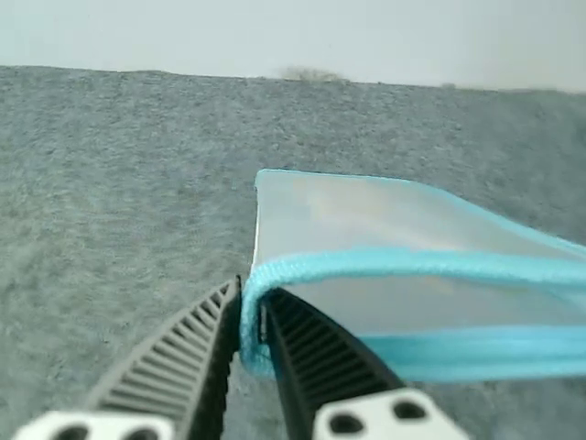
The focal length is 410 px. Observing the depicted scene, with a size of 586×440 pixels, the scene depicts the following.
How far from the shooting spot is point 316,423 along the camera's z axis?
74 mm

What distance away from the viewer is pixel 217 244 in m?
0.265

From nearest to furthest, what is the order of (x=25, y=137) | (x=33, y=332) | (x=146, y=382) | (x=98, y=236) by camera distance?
(x=146, y=382) → (x=33, y=332) → (x=98, y=236) → (x=25, y=137)

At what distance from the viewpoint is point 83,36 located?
0.366 m

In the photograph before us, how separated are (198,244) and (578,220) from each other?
27.3 cm

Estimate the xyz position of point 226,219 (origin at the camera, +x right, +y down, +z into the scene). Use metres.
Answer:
(-0.044, -0.001, 0.279)

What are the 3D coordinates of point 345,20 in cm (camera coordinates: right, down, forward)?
(4.8, -17.7, 36.6)

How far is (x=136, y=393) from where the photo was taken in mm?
81

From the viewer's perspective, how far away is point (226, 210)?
285 millimetres

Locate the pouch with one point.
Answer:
(394,234)

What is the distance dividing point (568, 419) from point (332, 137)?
24.4 cm

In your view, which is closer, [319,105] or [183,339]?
[183,339]

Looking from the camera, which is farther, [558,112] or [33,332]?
[558,112]

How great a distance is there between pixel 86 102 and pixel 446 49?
327mm

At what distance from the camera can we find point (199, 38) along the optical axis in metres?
0.372

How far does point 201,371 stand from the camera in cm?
8.8

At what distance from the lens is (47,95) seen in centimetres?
35.3

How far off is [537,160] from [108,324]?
34.3 centimetres
